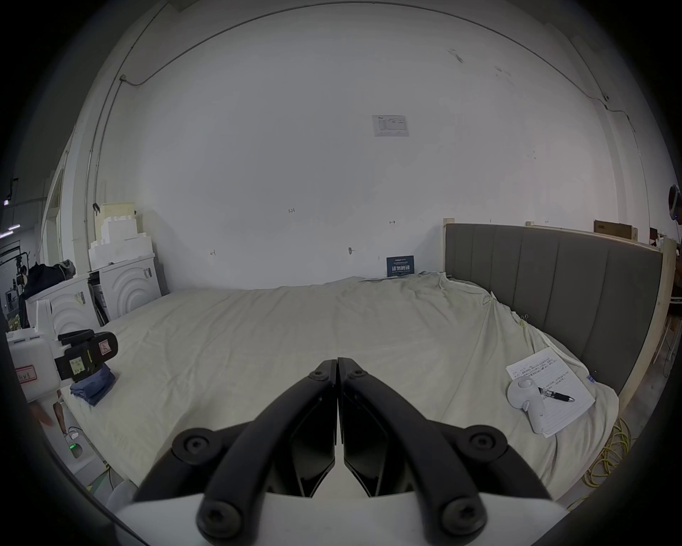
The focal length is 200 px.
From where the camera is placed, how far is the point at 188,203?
1184 millimetres

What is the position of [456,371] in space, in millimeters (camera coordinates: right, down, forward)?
(259, 221, 372)

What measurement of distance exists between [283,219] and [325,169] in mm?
406

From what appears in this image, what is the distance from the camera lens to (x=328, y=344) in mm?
557

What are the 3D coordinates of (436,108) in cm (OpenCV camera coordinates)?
(65.0, -112.4, 97.1)

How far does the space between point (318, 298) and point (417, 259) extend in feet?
2.257

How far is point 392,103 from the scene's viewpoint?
98.7 cm

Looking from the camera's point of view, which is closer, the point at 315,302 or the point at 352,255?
the point at 315,302

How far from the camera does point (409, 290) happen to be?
0.887 metres

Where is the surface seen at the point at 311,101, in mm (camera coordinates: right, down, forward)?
(-195, -1125, 1002)

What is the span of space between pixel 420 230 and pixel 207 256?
58.56 inches

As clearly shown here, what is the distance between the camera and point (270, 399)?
1.186ft

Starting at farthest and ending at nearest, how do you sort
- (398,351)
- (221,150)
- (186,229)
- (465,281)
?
(186,229), (221,150), (465,281), (398,351)

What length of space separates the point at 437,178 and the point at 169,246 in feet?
6.825

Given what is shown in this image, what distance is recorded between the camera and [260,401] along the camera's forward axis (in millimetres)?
355

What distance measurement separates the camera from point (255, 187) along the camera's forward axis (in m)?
1.155

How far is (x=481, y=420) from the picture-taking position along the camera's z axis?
237 mm

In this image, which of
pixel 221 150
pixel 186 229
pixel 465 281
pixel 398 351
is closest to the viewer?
pixel 398 351

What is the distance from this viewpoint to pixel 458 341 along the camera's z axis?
1.541ft

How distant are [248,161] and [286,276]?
2.672ft

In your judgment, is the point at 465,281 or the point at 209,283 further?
the point at 209,283

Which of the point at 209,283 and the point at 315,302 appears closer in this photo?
the point at 315,302

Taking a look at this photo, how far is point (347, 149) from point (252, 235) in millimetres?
816
